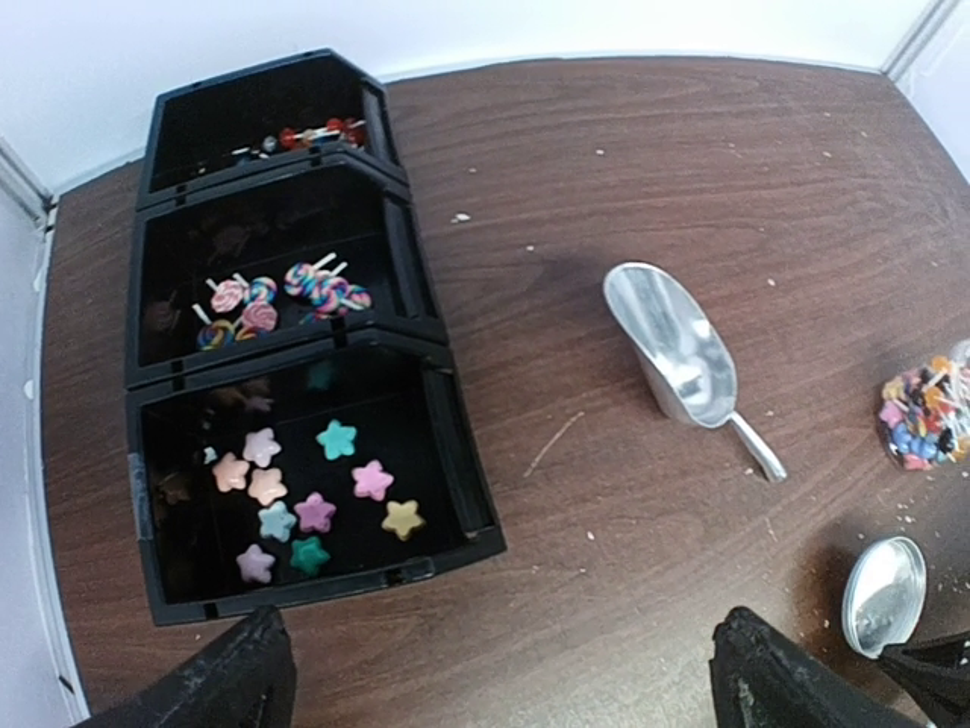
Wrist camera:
State the lateral offset of the black three-part tray at <372, 370> with respect to the gripper tips. (Unit: centimetres) Round it.
7 left
left or right of the jaws: the shiny metal scoop at <685, 360>
right
How far does the hand have to reach forward to get level with the black three-part tray at <372, 370>? (Unit: centimetres) Round it. Leave out the unit.
18
